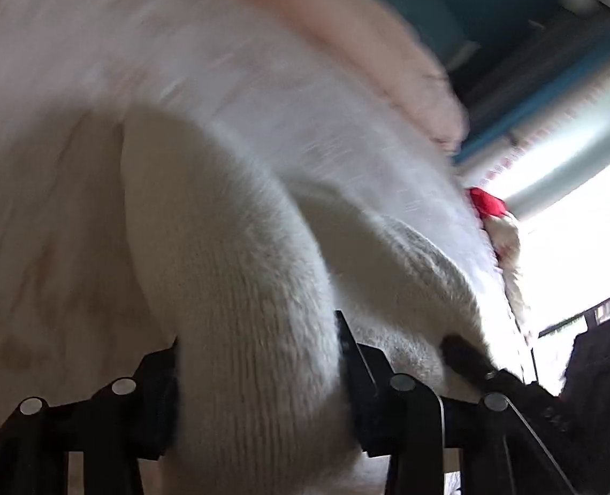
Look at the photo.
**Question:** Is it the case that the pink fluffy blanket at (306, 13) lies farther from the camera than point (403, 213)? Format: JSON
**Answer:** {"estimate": true}

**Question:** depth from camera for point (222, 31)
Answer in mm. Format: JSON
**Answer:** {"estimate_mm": 415}

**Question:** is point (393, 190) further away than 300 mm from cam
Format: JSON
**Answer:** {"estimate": true}

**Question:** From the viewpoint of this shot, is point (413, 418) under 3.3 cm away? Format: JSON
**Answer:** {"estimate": false}

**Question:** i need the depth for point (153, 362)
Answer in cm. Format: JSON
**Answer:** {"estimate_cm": 8.5}

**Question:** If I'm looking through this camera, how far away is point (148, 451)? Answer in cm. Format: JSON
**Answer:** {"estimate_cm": 6.2}

